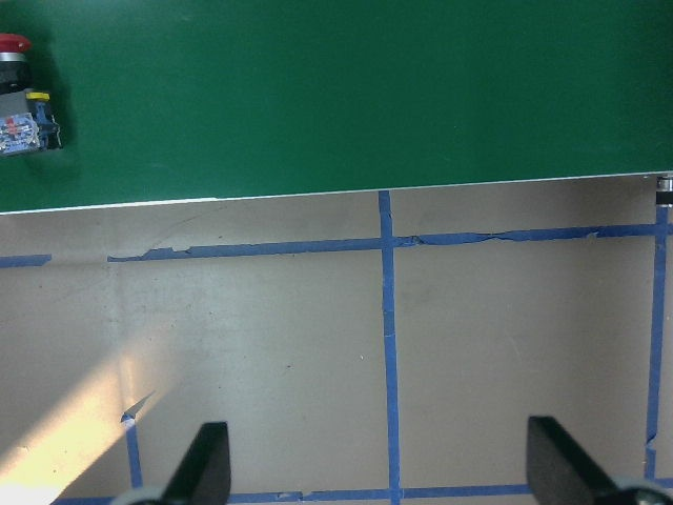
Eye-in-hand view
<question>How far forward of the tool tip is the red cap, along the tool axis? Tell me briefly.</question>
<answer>186 mm from the fingertips.</answer>
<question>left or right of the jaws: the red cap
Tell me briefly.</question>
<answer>Left, as far as I can tell.</answer>
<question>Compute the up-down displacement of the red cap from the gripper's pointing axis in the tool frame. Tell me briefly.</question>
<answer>You need 179 mm up.</answer>
